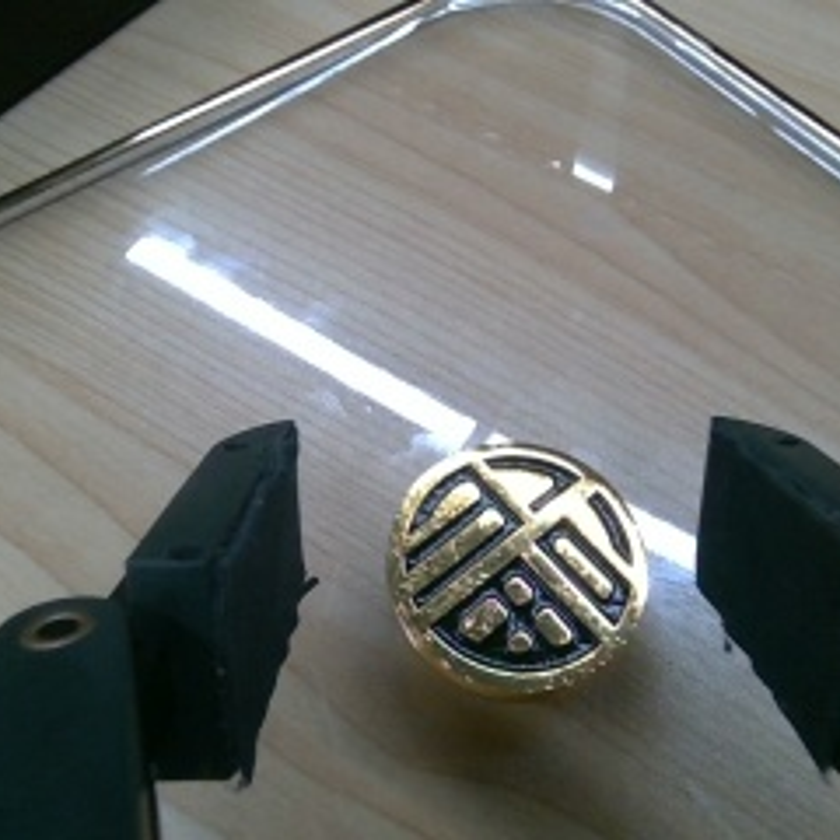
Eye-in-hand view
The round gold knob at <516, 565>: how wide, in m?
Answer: 0.038 m.
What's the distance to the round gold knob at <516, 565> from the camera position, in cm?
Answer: 11.8 cm.
